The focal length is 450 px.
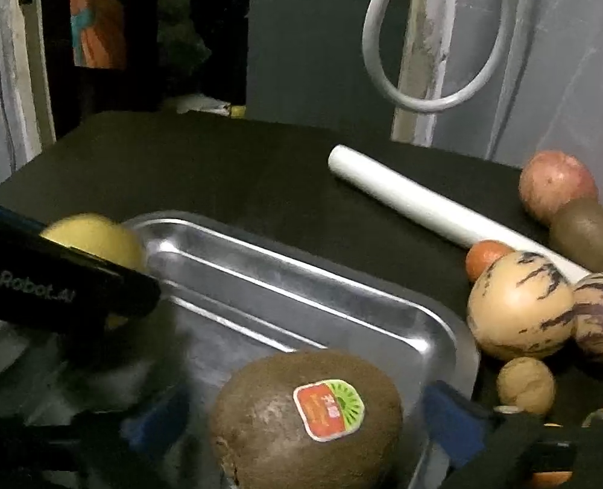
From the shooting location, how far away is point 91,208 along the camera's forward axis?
0.949 ft

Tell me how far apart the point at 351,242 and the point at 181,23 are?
59.23 inches

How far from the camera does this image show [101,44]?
140.5cm

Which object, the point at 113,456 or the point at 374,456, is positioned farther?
the point at 374,456

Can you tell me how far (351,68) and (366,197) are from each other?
2.470ft

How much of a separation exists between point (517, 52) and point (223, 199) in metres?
0.453

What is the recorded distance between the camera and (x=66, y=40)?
78.2 cm

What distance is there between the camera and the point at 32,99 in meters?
0.745

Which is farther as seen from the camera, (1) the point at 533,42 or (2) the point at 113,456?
(1) the point at 533,42

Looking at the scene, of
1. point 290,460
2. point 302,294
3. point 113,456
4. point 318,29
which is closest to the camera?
point 113,456

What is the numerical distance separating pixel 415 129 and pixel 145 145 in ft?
1.442

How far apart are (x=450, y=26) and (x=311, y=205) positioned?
43.6 cm

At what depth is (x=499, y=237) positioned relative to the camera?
25.2cm

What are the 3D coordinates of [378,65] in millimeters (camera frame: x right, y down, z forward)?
(91, -216, 506)

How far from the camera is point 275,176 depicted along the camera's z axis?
0.338 meters

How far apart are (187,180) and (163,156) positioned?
5.0 cm

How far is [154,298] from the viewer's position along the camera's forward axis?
158mm

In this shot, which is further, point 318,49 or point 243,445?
point 318,49

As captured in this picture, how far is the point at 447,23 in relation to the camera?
0.564 m

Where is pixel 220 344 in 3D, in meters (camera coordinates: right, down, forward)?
(-0.037, 0.045, 0.198)

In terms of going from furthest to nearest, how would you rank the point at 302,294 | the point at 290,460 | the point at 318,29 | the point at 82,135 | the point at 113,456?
1. the point at 318,29
2. the point at 82,135
3. the point at 302,294
4. the point at 290,460
5. the point at 113,456

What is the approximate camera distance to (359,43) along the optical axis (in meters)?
0.938

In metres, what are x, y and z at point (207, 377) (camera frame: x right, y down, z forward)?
(-0.040, 0.056, 0.183)
